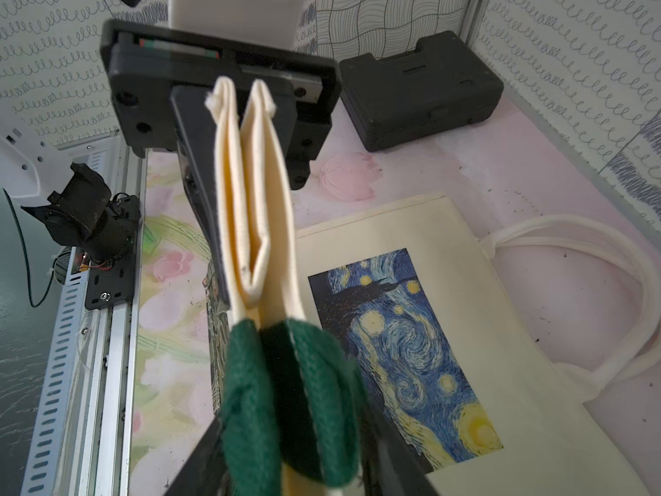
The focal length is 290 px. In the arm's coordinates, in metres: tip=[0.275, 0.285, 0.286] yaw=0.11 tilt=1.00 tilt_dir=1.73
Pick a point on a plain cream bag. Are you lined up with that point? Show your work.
Plain cream bag: at (560, 473)
Going straight down, the gripper lands at: (312, 434)
Gap right in the picture ≈ 0.244 m
Gap up in the picture ≈ -0.028 m
Picture right, in the arm's axes = (cos(yaw), sin(yaw)) = (cos(0.11), sin(0.11)) = (0.994, 0.110)
Picture up, in the arm's axes = (-sin(yaw), cos(yaw)) = (-0.110, 0.994)
Move = gap right × picture right + gap up × picture up = 0.244 × (0.994, 0.110) + (-0.028) × (-0.110, 0.994) = (0.246, -0.001) m
Goal = tip + move = (0.275, 0.285) + (0.246, -0.001) = (0.521, 0.284) m
Distance to move = √(0.246² + (-0.001)²) = 0.246 m
Lined up (within 0.02 m)? 0.246 ≥ 0.02, so no
